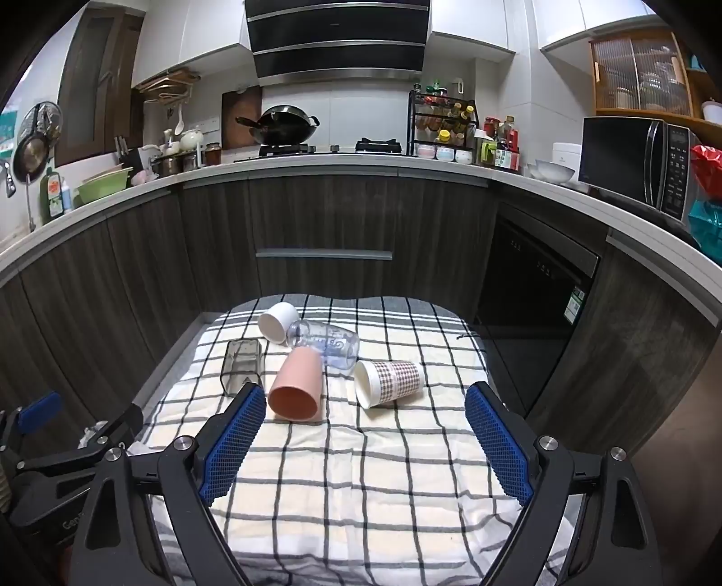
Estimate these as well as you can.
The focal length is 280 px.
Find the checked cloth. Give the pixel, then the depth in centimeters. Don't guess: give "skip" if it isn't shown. (x=361, y=473), 31 cm
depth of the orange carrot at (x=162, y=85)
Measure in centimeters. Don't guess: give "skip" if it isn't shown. skip
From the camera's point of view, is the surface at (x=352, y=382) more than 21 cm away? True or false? true
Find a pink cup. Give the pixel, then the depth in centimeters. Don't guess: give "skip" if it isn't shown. (x=296, y=386), 35 cm
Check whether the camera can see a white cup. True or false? true
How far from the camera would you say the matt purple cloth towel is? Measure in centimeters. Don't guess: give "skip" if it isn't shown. skip
